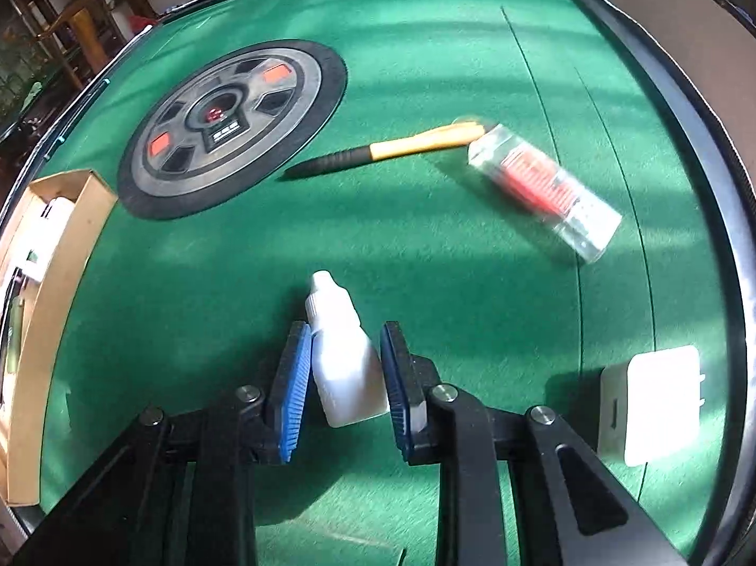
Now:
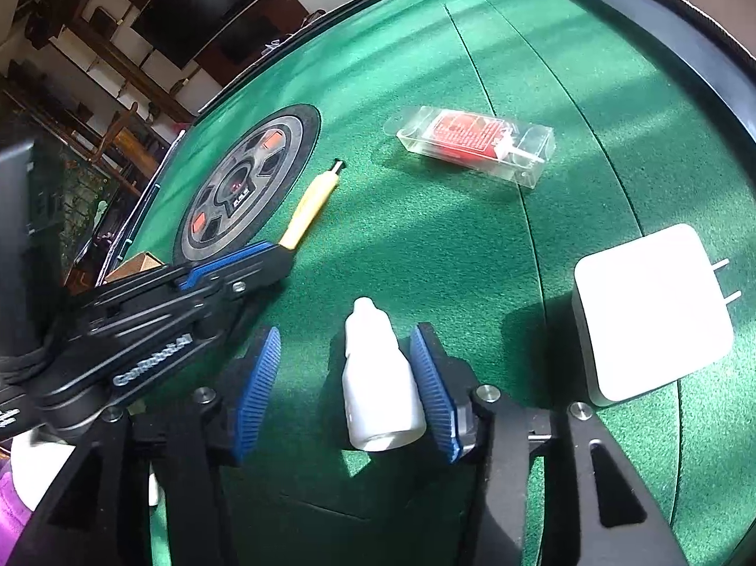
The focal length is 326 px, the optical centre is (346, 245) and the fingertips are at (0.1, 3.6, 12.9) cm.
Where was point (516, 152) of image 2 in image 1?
[579, 220]
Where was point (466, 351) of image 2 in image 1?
[512, 402]
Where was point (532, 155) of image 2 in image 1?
[592, 228]
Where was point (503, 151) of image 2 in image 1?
[571, 214]
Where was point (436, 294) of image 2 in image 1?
[487, 339]
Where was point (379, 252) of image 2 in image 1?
[427, 272]
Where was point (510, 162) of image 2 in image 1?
[573, 227]
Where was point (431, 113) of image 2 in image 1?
[509, 139]
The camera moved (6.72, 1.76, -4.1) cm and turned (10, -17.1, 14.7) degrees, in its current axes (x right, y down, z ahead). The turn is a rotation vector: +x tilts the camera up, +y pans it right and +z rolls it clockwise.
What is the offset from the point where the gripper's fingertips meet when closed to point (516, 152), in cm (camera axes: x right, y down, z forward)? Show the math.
In image 1: (579, 220)
Lens distortion: too large to triangulate
Depth by eye ≈ 12.5 cm
Right of the camera ≈ 7.5 cm
Down from the camera ≈ -4.1 cm
Offset = (right, down, depth) − fingertips = (7.5, -4.1, 12.5) − (0.1, 3.6, 12.9) = (7.4, -7.7, -0.4) cm
Would closing now pinch that exact spot? no
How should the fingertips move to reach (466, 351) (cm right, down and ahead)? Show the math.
In image 1: (512, 402)
Lens distortion: too large to triangulate
Depth by eye ≈ 11.3 cm
Right of the camera ≈ 4.6 cm
Down from the camera ≈ 4.0 cm
Offset = (right, down, depth) − fingertips = (4.6, 4.0, 11.3) − (0.1, 3.6, 12.9) = (4.5, 0.4, -1.6) cm
Would closing now pinch that exact spot? maybe
